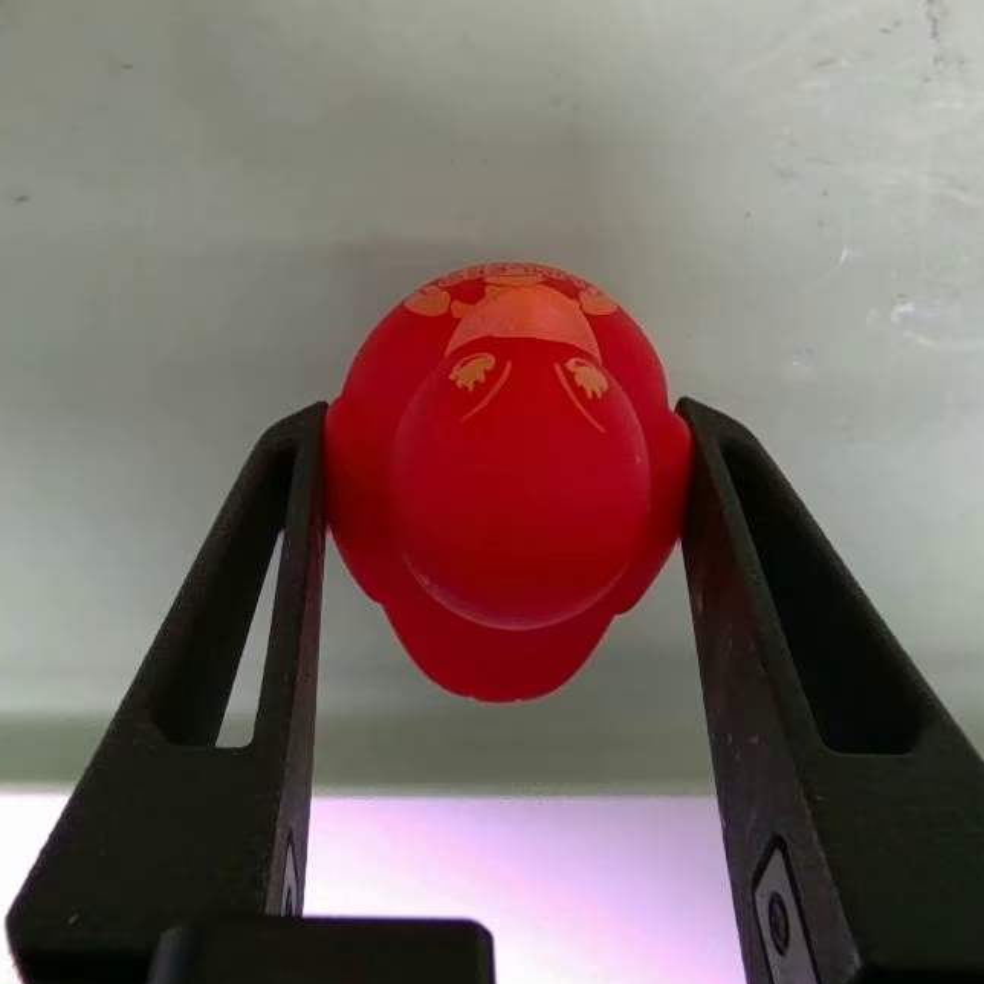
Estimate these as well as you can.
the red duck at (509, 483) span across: 48 millimetres
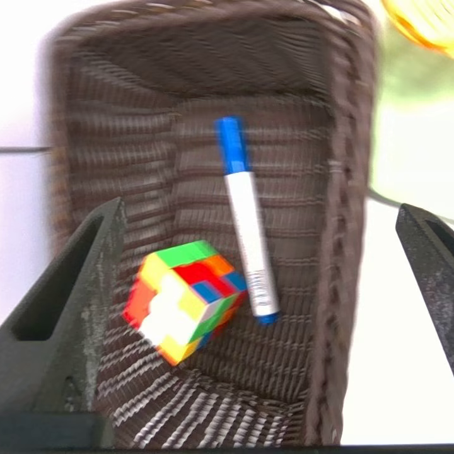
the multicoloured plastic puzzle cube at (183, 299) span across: 83 millimetres
